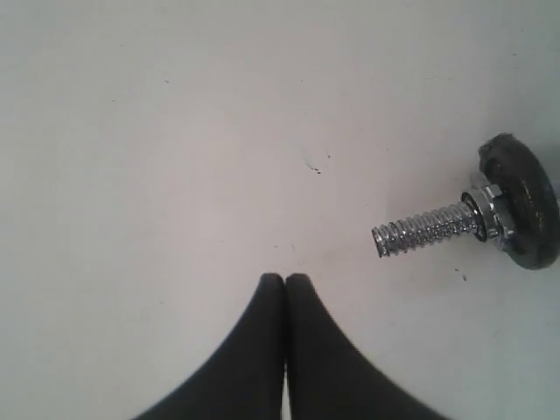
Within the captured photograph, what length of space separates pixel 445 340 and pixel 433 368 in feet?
0.084

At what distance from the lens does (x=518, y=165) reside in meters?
0.277

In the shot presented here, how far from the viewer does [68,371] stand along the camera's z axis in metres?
0.398

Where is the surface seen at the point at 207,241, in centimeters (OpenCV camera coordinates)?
(-6.3, 4.6, 38.2)

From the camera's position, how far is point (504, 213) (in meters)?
0.292

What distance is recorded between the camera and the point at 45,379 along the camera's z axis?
1.315ft

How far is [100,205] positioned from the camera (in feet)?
1.285

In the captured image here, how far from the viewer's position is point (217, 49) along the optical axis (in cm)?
37.3

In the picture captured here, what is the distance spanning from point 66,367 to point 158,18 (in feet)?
1.066

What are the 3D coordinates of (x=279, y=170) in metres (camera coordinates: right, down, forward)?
(0.001, -0.018, 0.372)

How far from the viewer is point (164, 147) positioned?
383 mm

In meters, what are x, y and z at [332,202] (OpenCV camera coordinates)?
(0.047, 0.010, 0.369)

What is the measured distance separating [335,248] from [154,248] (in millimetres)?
161

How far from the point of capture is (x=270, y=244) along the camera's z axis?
37.6 cm

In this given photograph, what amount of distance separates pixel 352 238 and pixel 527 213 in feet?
0.441

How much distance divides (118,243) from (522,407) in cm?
36.9

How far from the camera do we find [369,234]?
0.366 meters

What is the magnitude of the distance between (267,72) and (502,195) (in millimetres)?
207
